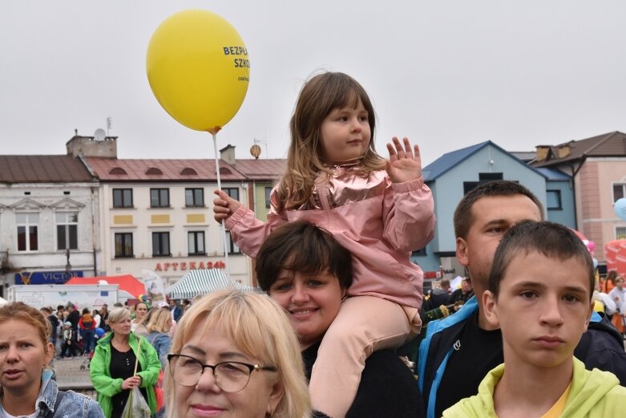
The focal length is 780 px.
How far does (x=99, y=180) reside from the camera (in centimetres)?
4750

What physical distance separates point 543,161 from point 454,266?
11133 millimetres

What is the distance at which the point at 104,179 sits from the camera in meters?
47.6

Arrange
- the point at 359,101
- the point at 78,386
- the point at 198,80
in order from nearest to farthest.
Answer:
the point at 359,101
the point at 198,80
the point at 78,386

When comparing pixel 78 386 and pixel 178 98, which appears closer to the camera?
pixel 178 98

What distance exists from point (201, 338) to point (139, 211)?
156 feet

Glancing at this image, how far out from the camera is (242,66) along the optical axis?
4.67m

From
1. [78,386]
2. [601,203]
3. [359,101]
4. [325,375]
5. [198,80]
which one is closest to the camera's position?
[325,375]

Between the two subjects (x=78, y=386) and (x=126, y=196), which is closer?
(x=78, y=386)

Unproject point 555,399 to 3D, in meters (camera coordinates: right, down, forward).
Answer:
(0.73, 0.57, 2.35)

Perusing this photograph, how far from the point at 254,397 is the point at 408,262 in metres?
1.27

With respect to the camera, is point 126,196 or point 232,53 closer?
point 232,53

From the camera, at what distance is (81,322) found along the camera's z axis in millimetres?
26344

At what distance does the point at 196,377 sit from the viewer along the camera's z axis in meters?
2.25

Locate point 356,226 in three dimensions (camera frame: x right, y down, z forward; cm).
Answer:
(18, 7, 326)

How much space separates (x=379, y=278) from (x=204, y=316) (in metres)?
1.01

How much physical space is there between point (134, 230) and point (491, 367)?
46.9 metres

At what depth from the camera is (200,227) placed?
49.5m

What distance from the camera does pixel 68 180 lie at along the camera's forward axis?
4709 cm

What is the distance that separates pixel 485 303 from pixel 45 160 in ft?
165

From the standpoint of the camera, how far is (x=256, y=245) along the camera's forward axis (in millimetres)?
3693

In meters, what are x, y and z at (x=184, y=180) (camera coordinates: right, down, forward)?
(-8.09, -1.82, 49.16)

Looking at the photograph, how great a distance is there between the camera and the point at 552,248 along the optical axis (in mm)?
2311
